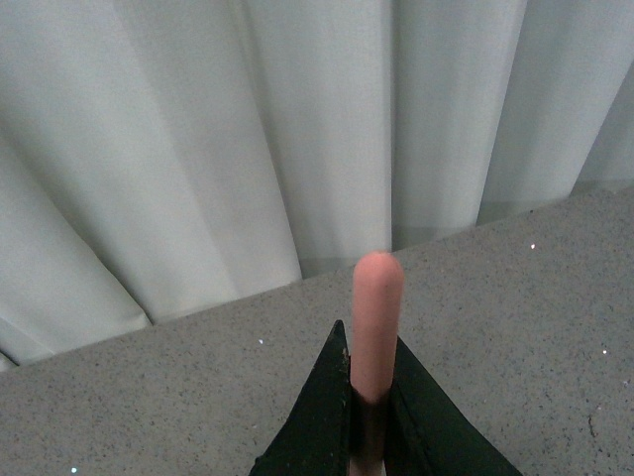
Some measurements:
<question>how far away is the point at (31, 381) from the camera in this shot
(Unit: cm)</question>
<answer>38.5 cm.</answer>
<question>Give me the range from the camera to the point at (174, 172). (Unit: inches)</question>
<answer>11.7 in.</answer>
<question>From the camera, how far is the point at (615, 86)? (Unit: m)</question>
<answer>0.379 m.</answer>
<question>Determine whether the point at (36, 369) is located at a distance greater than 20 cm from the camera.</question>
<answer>Yes.</answer>
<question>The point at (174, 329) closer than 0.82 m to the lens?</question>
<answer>Yes.</answer>
